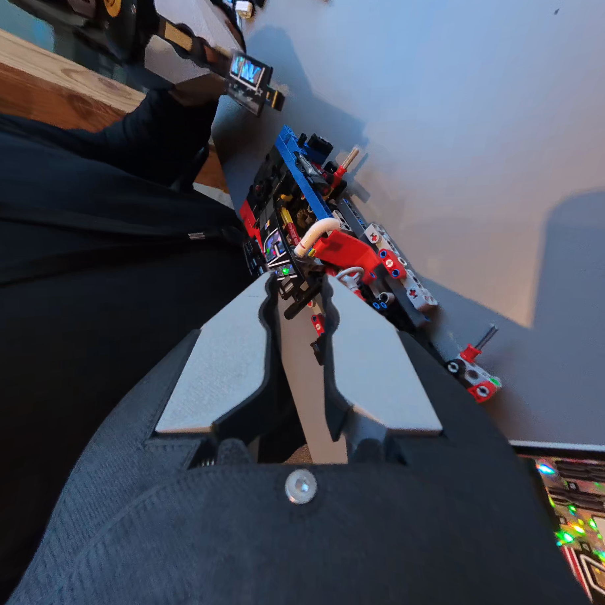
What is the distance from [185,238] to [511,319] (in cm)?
29.6

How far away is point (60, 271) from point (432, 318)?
11.75 inches

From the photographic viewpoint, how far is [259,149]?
1.065ft

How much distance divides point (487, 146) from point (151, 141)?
0.415 meters

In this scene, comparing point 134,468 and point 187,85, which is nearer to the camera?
point 134,468

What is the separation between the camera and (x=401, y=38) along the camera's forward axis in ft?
0.621

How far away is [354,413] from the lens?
68mm

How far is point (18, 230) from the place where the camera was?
0.735ft

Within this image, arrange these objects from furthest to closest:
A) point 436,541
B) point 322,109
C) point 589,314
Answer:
point 322,109, point 589,314, point 436,541

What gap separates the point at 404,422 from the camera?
65 mm

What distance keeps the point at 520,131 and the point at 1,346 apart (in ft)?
1.167

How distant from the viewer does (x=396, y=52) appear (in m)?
0.193

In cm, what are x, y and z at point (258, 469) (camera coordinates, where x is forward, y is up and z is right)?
(5.2, -3.3, -0.9)

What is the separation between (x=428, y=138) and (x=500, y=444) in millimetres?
186

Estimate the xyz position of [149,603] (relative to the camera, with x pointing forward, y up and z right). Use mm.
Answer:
(37, -42, -21)

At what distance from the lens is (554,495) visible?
0.133m

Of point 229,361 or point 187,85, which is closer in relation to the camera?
point 229,361

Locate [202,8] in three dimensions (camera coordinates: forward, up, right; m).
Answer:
(0.189, 0.209, -0.071)

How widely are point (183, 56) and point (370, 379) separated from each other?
275 mm

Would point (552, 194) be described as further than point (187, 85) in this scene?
No

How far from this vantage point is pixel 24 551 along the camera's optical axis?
0.185 m

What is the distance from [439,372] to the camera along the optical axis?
7.9 cm

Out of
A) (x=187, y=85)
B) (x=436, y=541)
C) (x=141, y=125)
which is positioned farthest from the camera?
(x=141, y=125)
